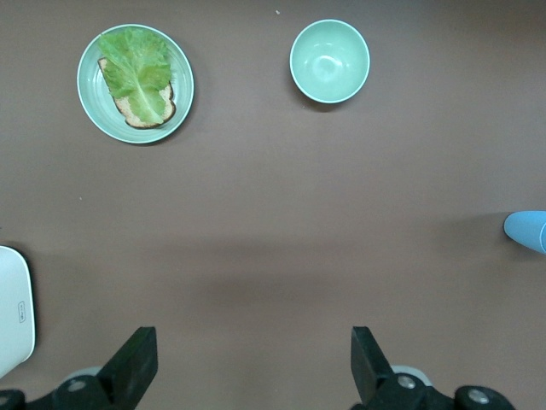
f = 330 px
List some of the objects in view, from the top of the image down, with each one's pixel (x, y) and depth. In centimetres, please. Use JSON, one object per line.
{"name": "mint green bowl", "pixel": [330, 61], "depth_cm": 58.5}
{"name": "green lettuce leaf", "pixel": [138, 67], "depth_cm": 55.8}
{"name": "mint green plate", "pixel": [95, 97], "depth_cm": 57.9}
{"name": "bread slice", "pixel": [122, 104], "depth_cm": 57.5}
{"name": "blue cup", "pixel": [526, 228], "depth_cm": 59.4}
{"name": "white plastic device", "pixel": [17, 320], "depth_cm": 59.2}

